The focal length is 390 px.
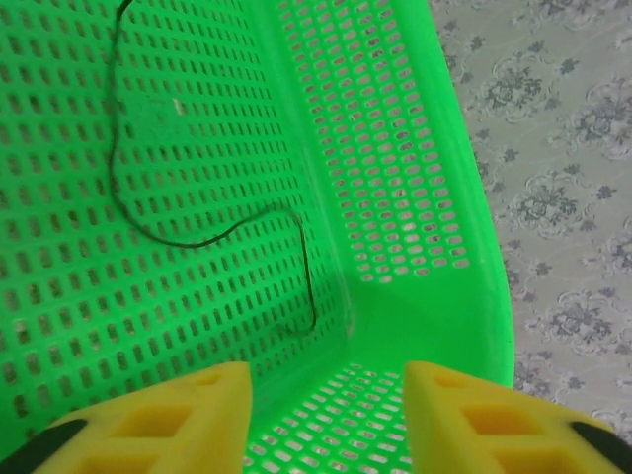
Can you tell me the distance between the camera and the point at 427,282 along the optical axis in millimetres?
218

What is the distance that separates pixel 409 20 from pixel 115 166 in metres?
0.17

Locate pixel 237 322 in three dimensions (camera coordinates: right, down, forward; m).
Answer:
(-0.042, 0.042, 0.194)

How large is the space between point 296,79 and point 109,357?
0.18 meters

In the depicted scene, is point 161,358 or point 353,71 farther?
point 353,71

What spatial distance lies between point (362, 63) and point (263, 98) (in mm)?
64

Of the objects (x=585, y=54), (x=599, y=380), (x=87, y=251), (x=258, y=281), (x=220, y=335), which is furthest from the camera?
(x=599, y=380)

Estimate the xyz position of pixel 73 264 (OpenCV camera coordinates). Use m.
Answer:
(-0.094, 0.010, 0.146)

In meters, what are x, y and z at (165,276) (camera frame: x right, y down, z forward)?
(-0.069, 0.017, 0.172)

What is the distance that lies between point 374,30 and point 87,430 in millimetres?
223

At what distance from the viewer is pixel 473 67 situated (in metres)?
0.39

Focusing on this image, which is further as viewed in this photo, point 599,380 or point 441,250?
point 599,380

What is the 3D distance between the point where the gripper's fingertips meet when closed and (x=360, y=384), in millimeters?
141

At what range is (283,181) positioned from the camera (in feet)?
0.78

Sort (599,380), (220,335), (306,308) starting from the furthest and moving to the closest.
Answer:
(599,380) > (306,308) > (220,335)

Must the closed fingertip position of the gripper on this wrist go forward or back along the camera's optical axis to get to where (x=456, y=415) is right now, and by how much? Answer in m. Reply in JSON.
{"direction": "back", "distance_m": 0.027}

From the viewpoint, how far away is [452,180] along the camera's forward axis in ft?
0.67

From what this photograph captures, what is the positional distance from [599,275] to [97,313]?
389mm

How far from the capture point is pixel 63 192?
14.8 centimetres

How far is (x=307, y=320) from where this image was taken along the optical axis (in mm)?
229

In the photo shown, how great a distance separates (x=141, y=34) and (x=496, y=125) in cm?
32.4

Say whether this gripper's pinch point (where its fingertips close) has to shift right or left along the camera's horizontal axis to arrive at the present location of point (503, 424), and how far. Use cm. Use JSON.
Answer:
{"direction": "right", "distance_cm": 3.3}

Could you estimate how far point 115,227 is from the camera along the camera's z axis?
0.16 m

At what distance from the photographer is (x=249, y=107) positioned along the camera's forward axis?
23.1 centimetres

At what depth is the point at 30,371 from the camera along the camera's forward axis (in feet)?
0.43

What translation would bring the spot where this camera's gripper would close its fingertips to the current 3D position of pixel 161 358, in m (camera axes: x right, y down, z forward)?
(-0.069, 0.016, 0.070)

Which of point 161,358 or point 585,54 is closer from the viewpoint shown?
point 161,358
